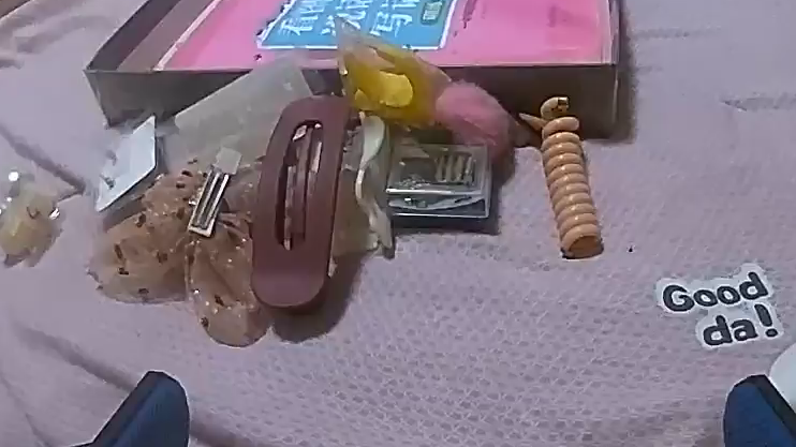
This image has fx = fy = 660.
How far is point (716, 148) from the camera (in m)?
0.304
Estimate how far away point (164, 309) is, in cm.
26.2
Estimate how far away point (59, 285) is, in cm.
27.5
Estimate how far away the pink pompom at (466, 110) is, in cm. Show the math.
Real size ≈ 4.0 cm
Edges: (439, 94), (512, 138)
Size in pixels = √((512 − 439)² + (138 − 94)²) = 85 px
Depth = focal length × real size ÷ size in pixels = 660 × 4.0 ÷ 85 = 31.1 cm
